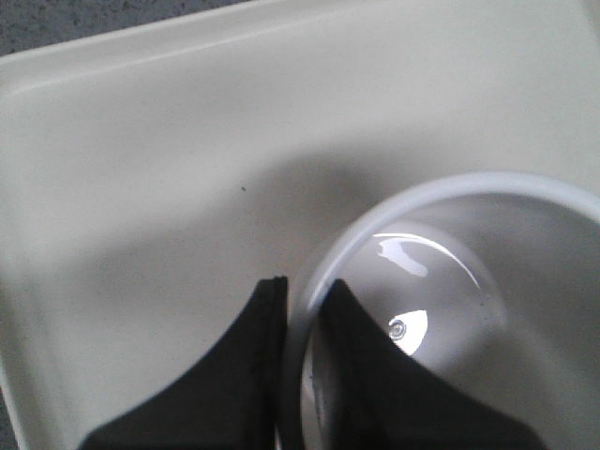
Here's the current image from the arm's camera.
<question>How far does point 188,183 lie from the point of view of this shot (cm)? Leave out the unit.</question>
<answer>18.8</answer>
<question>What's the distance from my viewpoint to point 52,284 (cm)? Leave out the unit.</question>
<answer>17.2</answer>
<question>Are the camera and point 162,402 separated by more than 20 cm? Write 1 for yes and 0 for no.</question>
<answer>0</answer>
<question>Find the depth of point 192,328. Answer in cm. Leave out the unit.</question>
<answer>18.0</answer>
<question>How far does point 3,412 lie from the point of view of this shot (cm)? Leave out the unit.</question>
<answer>16.3</answer>
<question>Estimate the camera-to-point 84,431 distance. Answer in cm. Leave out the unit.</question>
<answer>16.6</answer>
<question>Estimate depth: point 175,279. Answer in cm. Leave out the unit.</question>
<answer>18.1</answer>
